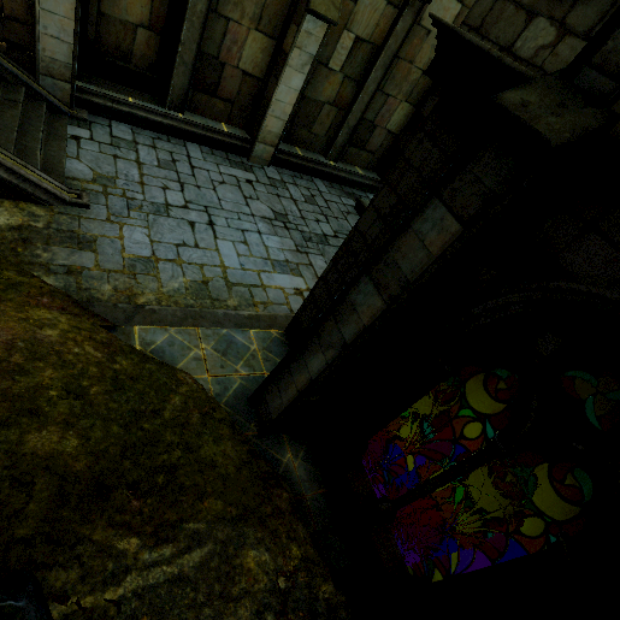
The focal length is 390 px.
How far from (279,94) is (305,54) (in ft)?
4.02

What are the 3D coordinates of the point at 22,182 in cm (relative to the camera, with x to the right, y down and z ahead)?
(-547, -242, 704)

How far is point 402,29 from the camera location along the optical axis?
12495 mm

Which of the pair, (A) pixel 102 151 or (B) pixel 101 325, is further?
(A) pixel 102 151

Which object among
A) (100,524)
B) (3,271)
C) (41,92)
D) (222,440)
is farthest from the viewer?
(41,92)

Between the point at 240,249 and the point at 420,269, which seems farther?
the point at 240,249

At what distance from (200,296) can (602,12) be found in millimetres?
6701

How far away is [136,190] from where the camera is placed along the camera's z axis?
915cm

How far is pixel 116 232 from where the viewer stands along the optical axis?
784 cm

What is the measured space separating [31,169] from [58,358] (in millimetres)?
4760

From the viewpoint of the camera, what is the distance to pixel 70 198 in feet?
25.4

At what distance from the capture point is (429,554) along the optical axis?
19.7ft

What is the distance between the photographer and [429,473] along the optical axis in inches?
281

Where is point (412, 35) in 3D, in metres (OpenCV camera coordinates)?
(3.26, -8.86, 13.07)

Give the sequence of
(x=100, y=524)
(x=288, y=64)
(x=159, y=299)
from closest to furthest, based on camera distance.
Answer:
(x=100, y=524)
(x=159, y=299)
(x=288, y=64)

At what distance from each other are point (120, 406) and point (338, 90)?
12.8m

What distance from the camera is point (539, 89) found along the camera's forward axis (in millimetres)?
3477

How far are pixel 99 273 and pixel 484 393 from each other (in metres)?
9.14

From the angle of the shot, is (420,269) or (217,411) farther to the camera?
(217,411)

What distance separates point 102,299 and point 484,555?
25.7 ft

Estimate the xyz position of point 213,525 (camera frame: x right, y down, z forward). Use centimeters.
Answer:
(-113, 252, 434)

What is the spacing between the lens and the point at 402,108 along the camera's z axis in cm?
1496

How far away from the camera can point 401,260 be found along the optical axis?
4.26m
